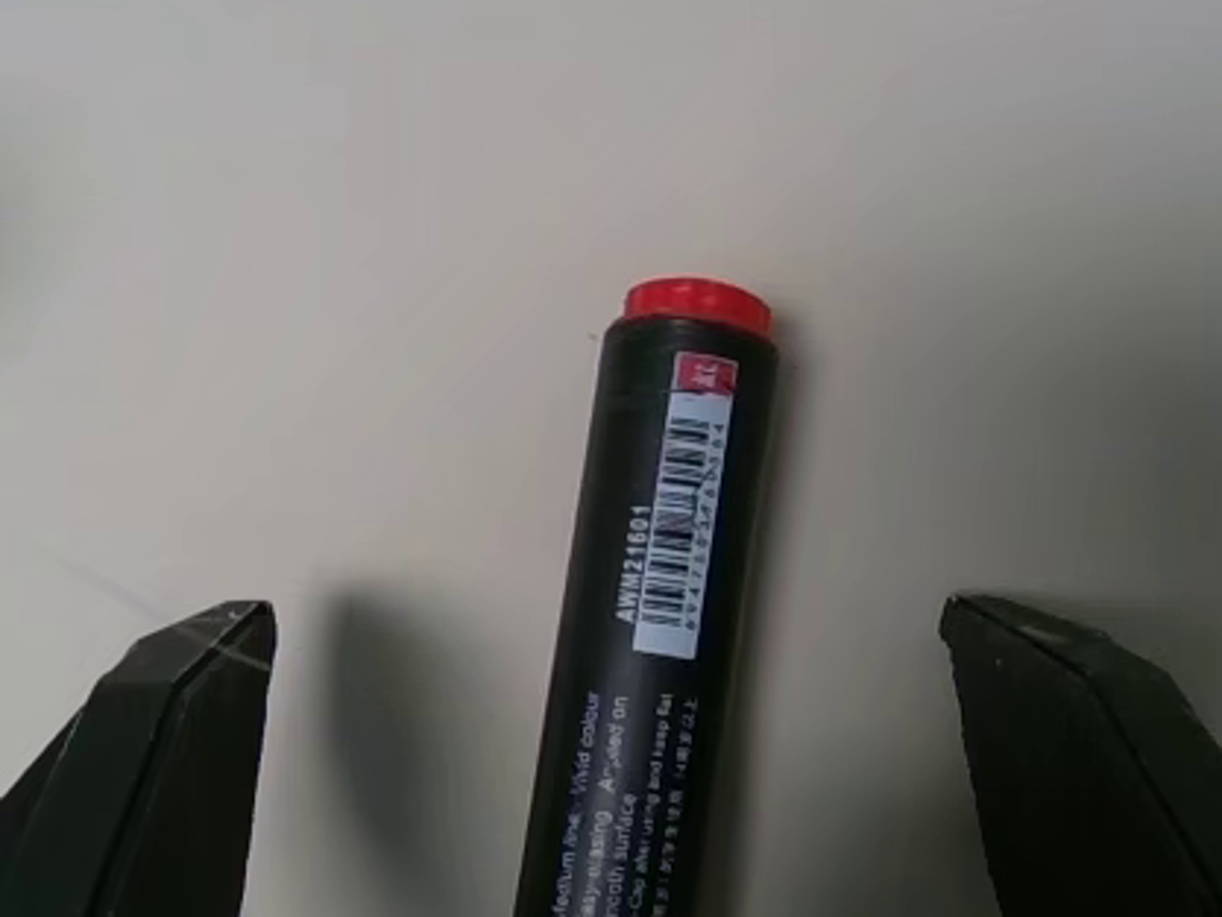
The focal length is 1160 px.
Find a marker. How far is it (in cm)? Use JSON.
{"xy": [646, 725], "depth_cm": 11.1}
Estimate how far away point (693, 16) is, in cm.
13.3
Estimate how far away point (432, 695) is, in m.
0.13
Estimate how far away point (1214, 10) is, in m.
0.12
